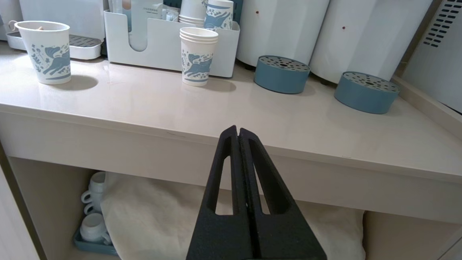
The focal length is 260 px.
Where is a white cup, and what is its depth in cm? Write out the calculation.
Pixel: (93, 229)
Opposite edges: (88, 215), (98, 243)
Size in pixels = √((98 - 88)² + (243 - 215)²) = 30 px
True size ≈ 8.0 cm
Distance = focal length × true size / size in pixels = 260 × 8.0 / 30 = 69.3 cm
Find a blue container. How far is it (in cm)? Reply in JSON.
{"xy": [365, 92], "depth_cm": 52.8}
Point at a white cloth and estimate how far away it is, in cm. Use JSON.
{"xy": [150, 206], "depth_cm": 66.9}
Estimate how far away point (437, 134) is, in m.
0.497
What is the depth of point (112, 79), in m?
0.498
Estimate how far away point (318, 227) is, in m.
0.647
